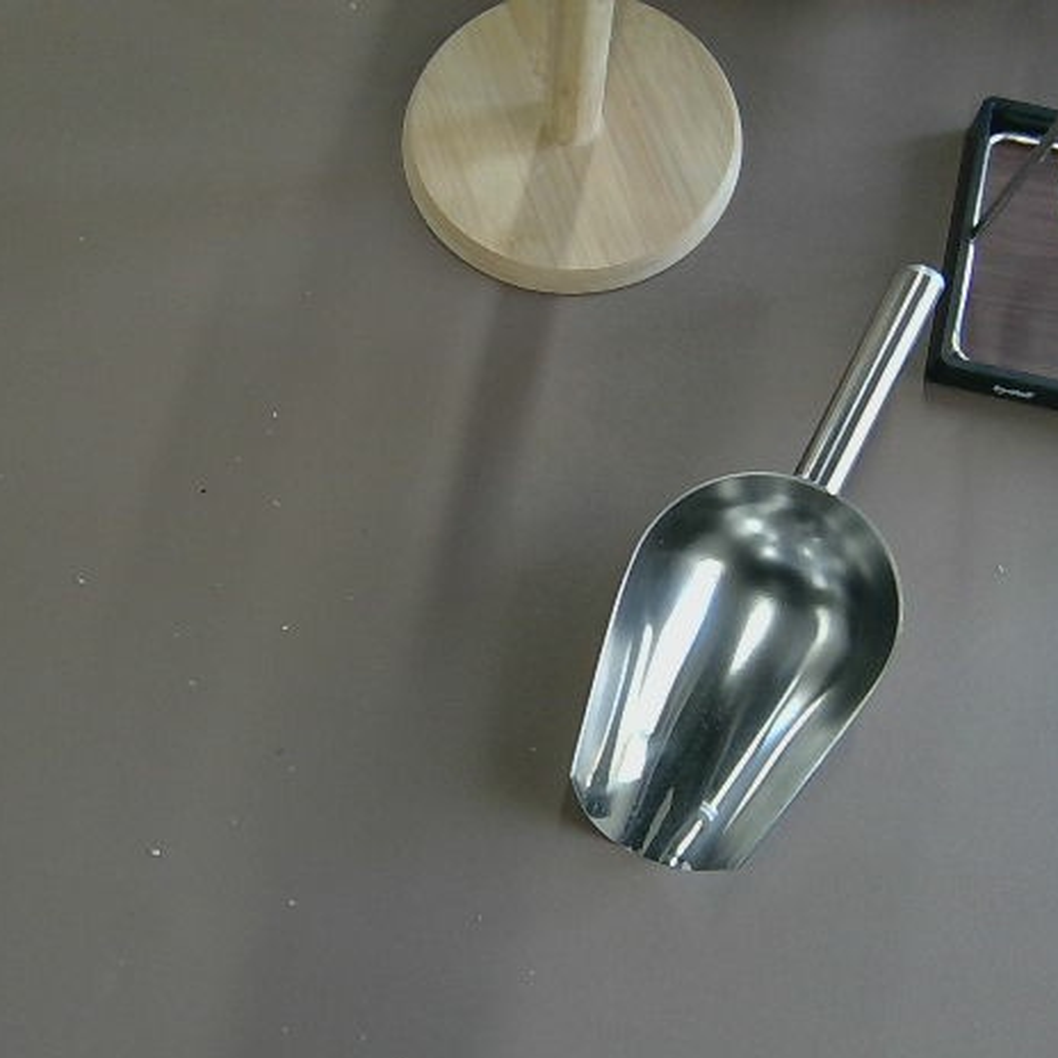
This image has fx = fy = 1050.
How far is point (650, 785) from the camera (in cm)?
38.1
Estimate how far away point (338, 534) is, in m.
0.429
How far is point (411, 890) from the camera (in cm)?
39.0
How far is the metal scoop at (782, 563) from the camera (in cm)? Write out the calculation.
True size: about 23.7 cm
Edges: (638, 852), (929, 270)
Apparent size = sqrt((929 - 638)^2 + (852 - 270)^2) = 651 px
Depth = focal length * true size / apparent size = 1050 * 23.7 / 651 = 38.2 cm
